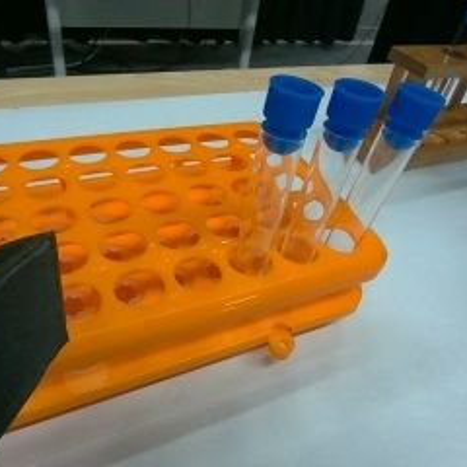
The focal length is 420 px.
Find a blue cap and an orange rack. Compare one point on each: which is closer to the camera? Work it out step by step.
Blue cap: pixel (357, 98), depth ≈ 12.7 cm
Orange rack: pixel (137, 193), depth ≈ 19.0 cm
Depths: 12.7 < 19.0
Answer: blue cap
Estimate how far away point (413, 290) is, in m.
0.238
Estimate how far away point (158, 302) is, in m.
0.148
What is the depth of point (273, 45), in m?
2.378
